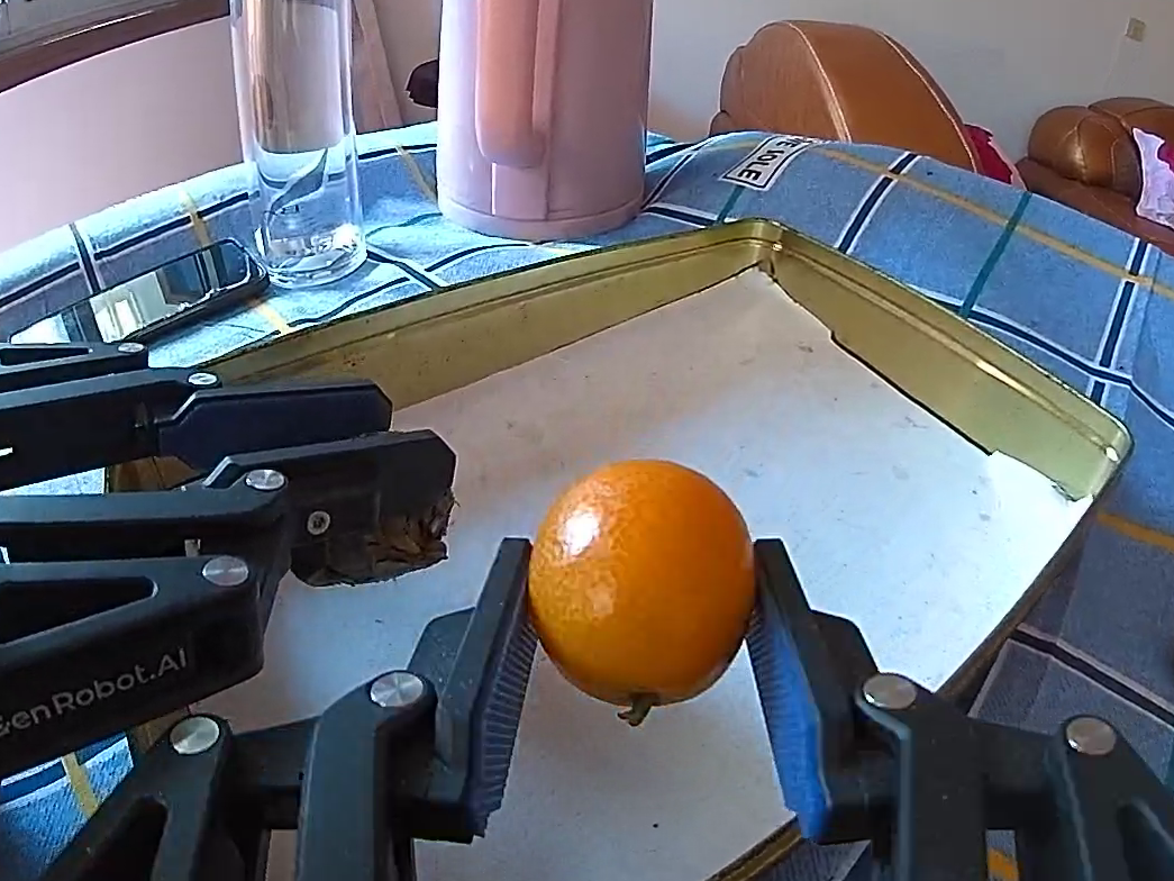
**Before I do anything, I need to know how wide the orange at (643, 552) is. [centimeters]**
3.5 cm.

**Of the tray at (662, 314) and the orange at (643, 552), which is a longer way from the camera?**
The tray.

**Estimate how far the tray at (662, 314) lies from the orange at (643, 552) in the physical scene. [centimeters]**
21.2 cm.

